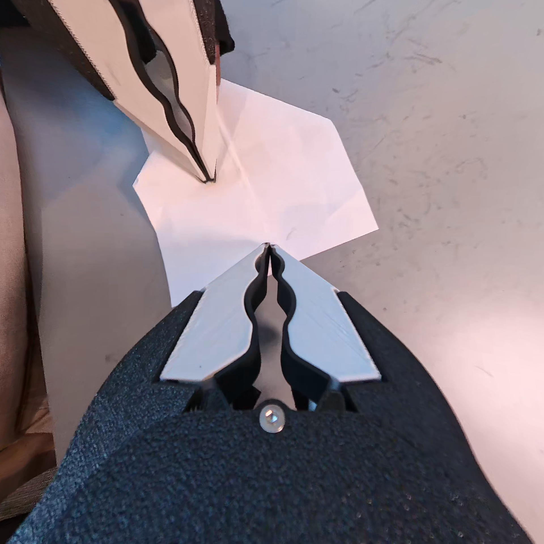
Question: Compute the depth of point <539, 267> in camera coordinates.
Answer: The camera is 152 millimetres from point <539, 267>.

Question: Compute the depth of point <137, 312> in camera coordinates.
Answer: The camera is 167 millimetres from point <137, 312>.

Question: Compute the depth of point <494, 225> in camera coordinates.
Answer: The camera is 157 millimetres from point <494, 225>.

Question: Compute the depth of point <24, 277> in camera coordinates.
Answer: The camera is 174 millimetres from point <24, 277>.

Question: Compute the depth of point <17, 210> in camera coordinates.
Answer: The camera is 179 millimetres from point <17, 210>.

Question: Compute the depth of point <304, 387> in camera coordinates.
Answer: The camera is 72 millimetres from point <304, 387>.

